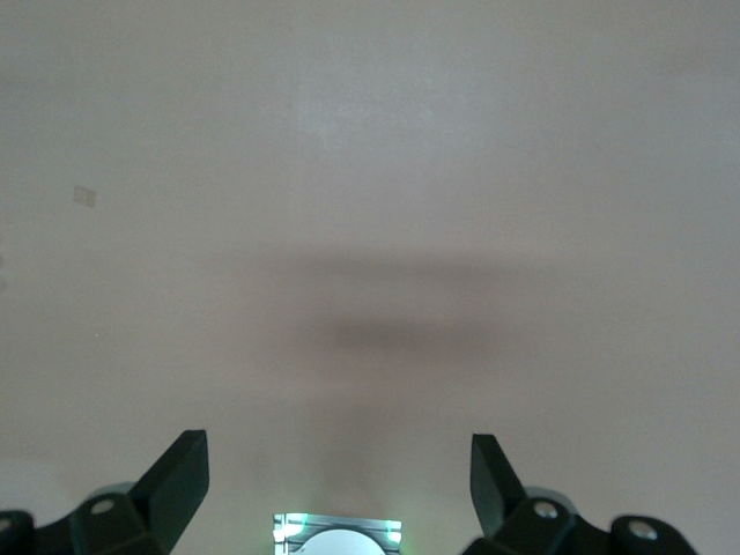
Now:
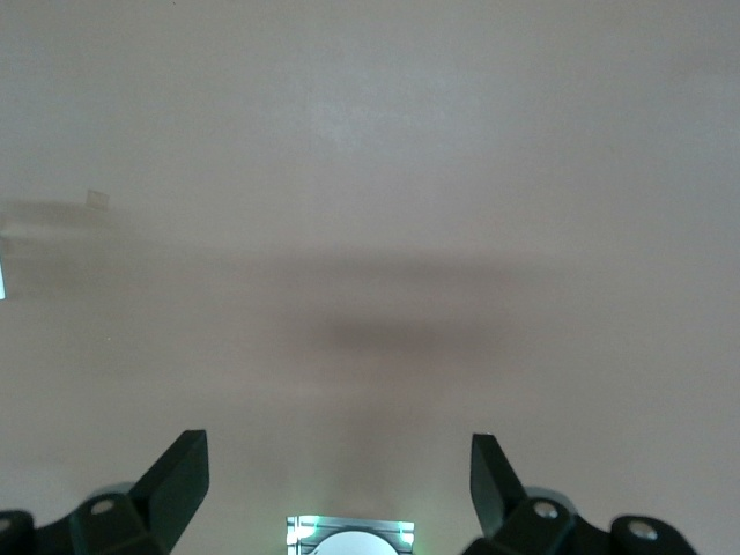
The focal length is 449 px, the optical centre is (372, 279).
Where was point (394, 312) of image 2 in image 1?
[382, 311]
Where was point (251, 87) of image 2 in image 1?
[238, 84]
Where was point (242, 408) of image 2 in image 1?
[230, 406]
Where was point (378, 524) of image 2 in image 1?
[366, 522]
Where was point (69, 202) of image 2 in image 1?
[58, 199]
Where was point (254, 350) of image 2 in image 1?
[242, 348]
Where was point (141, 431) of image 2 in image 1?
[130, 428]
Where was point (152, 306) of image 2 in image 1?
[140, 304]
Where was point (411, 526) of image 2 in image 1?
[398, 525]
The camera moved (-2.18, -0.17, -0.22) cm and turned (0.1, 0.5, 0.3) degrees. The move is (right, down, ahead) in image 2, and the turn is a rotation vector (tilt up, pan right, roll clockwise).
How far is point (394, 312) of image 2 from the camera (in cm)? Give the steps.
Same point in image 1: (382, 311)
Lens distortion: small
Without the rotation = (382, 311) rotated by (-0.1, -0.5, -0.3) degrees = (378, 312)
Parallax in x = 378 - 394 = -16 px
Pixels from centre = 378 - 372 = 6 px
Depth = (focal length · move right - pixels from centre · move ahead) / parallax = (449 · (-2.18) - 6 · (-0.22)) / (-16) = (-978.82 - (-1.32)) / (-16) = -977.5 / (-16) = 61.1 cm
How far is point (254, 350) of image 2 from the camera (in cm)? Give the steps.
Same point in image 1: (242, 348)
Lens distortion: small
Without the rotation = (242, 348) rotated by (-0.1, -0.5, -0.3) degrees = (238, 350)
Parallax in x = 238 - 254 = -16 px
Pixels from centre = 238 - 372 = -134 px
Depth = (focal length · move right - pixels from centre · move ahead) / parallax = (449 · (-2.18) - (-134) · (-0.22)) / (-16) = (-978.82 - 29.48) / (-16) = -1008.3 / (-16) = 63.0 cm
